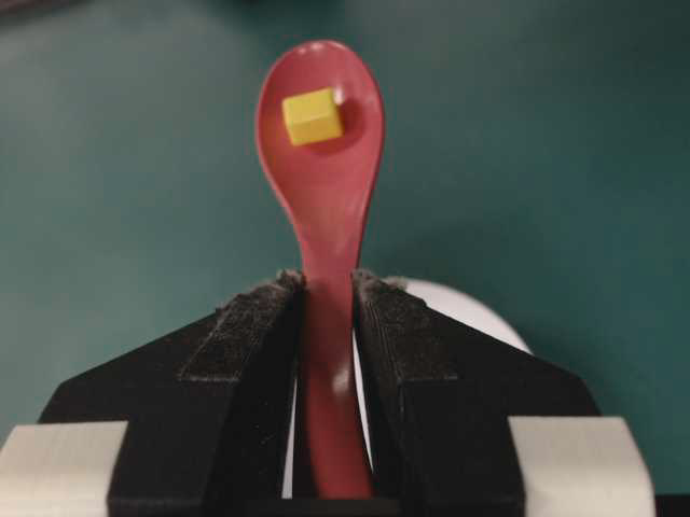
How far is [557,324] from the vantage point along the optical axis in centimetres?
40.8

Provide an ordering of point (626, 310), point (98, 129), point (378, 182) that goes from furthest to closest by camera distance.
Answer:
point (98, 129), point (378, 182), point (626, 310)

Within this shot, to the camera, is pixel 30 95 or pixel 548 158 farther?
pixel 30 95

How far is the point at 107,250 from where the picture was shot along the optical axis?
496 millimetres

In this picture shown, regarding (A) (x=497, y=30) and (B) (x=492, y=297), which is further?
(A) (x=497, y=30)

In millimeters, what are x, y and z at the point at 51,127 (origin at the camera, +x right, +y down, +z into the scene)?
(-228, -111, 552)

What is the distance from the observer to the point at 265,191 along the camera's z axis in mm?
484

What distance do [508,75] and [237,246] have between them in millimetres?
218

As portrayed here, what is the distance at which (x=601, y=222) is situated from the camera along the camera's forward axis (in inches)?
16.77

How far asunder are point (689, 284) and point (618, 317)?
0.145ft

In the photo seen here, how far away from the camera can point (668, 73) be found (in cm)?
45.3

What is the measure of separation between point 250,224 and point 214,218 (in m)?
0.028

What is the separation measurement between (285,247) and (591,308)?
19.5 centimetres

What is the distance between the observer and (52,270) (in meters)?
0.500

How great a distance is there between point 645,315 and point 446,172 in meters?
0.150

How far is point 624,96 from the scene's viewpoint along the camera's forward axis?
454 millimetres

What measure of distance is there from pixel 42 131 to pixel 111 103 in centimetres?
6.0

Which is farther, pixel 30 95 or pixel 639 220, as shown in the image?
pixel 30 95

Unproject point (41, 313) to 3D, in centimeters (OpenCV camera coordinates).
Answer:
(-20.9, 3.2, 48.9)

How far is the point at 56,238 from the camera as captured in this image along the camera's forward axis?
0.510 m

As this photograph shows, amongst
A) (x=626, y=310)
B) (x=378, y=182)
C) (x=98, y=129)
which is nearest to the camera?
(x=626, y=310)

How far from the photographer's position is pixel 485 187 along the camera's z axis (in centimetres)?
45.1

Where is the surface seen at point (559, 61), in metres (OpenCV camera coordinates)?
(0.148, -0.140, 0.474)
